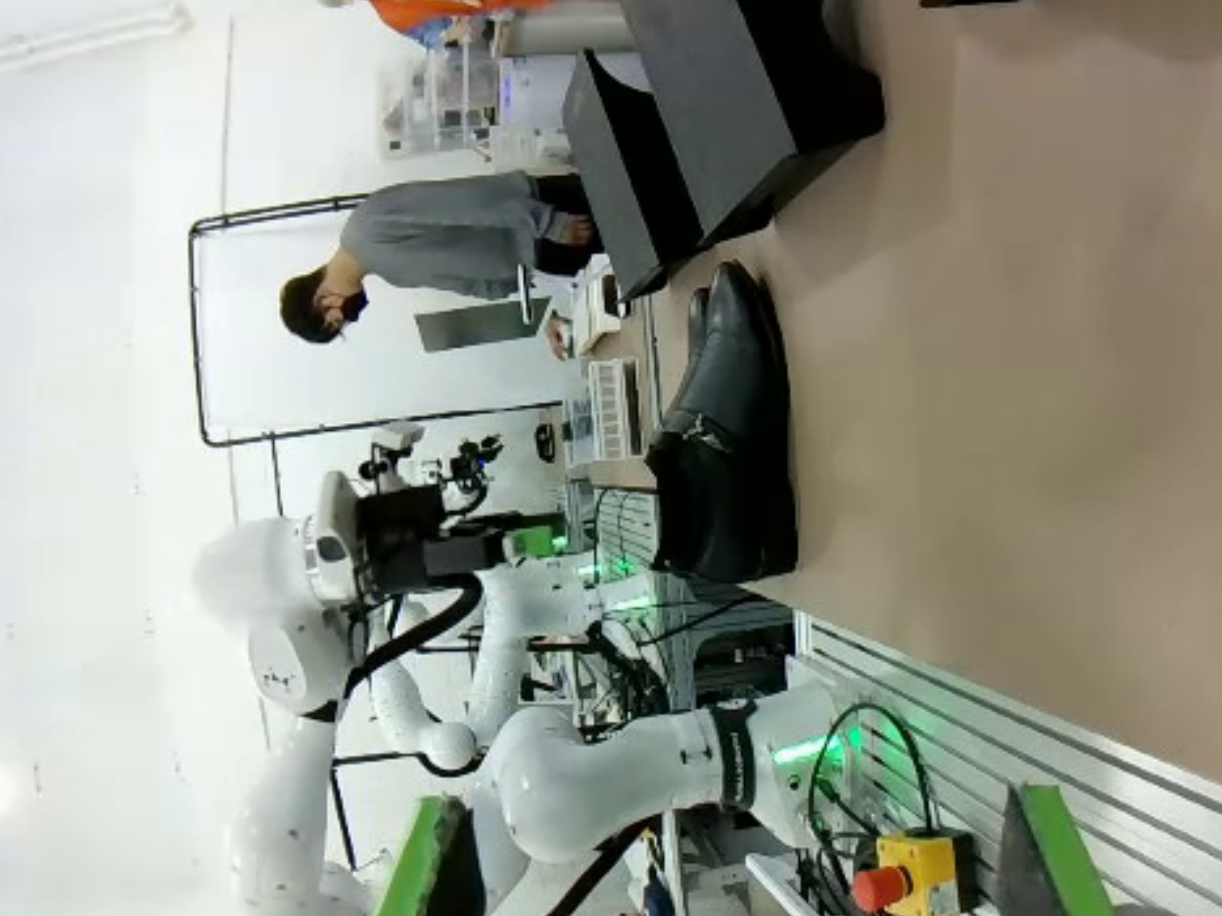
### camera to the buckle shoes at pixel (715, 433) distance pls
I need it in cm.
75.5 centimetres

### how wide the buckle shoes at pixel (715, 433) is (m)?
0.108 metres

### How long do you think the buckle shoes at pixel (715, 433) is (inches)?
10.3 inches

